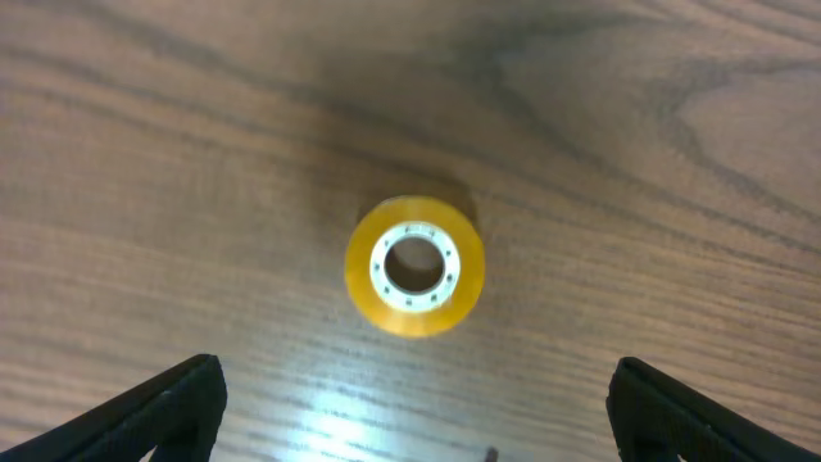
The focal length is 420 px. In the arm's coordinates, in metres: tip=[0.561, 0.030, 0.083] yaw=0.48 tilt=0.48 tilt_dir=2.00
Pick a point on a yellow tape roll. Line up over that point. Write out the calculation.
Yellow tape roll: pixel (414, 313)
Where the gripper would land: (405, 320)
Gap right in the image ≈ 0.005 m
Gap up in the image ≈ 0.002 m
Image right, in the arm's axes = (cos(yaw), sin(yaw)) = (cos(0.48), sin(0.48)) = (0.887, 0.462)
Image up, in the arm's axes = (-sin(yaw), cos(yaw)) = (-0.462, 0.887)
Move = gap right · image right + gap up · image up = 0.005 · (0.887, 0.462) + 0.002 · (-0.462, 0.887) = (0.004, 0.004) m
Goal = tip + move = (0.561, 0.030) + (0.004, 0.004) = (0.565, 0.034) m
Length of the move = √(0.004² + 0.004²) = 0.006 m
Already lined up (within 0.02 m)? 0.006 < 0.02, so yes
